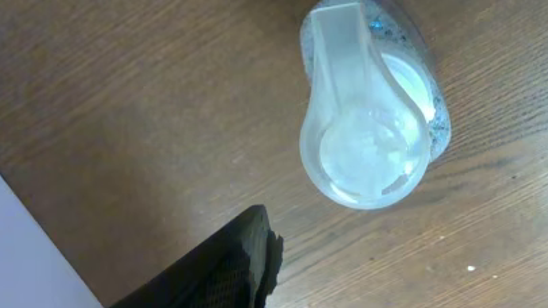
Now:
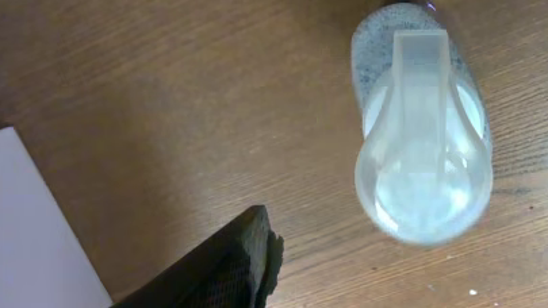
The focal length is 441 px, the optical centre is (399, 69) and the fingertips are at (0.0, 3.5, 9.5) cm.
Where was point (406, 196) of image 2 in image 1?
[350, 165]
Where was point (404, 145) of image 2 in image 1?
[339, 116]
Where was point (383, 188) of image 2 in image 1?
[327, 161]
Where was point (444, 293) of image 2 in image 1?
[443, 273]
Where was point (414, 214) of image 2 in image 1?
[361, 181]
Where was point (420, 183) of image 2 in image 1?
[360, 150]
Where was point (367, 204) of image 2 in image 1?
[317, 180]
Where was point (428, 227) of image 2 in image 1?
[377, 192]
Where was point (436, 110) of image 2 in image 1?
[363, 78]
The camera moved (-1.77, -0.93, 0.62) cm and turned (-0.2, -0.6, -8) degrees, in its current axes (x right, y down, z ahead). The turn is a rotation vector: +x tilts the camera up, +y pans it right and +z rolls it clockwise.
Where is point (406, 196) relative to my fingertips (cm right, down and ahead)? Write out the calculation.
Match in image 1: (350, 165)
Lens distortion: small
Without the rotation = (350, 165) rotated by (0.2, 0.6, 8) degrees = (342, 156)
Shift in x = 342 - 406 = -64 px
Pixels from centre = 342 - 399 = -57 px
Depth = (focal length * move right - pixels from centre * move ahead) / shift = (441 * (-1.77) - (-57) * 0.62) / (-64) = (-780.57 - (-35.34)) / (-64) = -745.23 / (-64) = 11.6 cm
Right of the camera = (x - centre x) * depth / focal length = (406 - 399) * 11.6 / 441 = 0.2 cm
Down from the camera = (y - centre y) * depth / focal length = (196 - 69) * 11.6 / 441 = 3.3 cm
Offset = (right, down, depth) - fingertips = (0.2, 3.3, 11.6) - (0.0, 3.5, 9.5) = (0.2, -0.2, 2.1) cm
Would closing now pinch that exact spot? no
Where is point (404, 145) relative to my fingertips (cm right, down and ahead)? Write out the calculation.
Match in image 1: (339, 116)
Lens distortion: small
Without the rotation = (339, 116) rotated by (0.2, 0.6, 8) degrees = (338, 106)
Shift in x = 338 - 404 = -66 px
Pixels from centre = 338 - 399 = -61 px
Depth = (focal length * move right - pixels from centre * move ahead) / shift = (441 * (-1.77) - (-61) * 0.62) / (-66) = (-780.57 - (-37.82)) / (-66) = -742.75 / (-66) = 11.3 cm
Right of the camera = (x - centre x) * depth / focal length = (404 - 399) * 11.3 / 441 = 0.1 cm
Down from the camera = (y - centre y) * depth / focal length = (145 - 69) * 11.3 / 441 = 1.9 cm
Offset = (right, down, depth) - fingertips = (0.1, 1.9, 11.3) - (0.0, 3.5, 9.5) = (0.1, -1.6, 1.8) cm
Would closing now pinch that exact spot? no
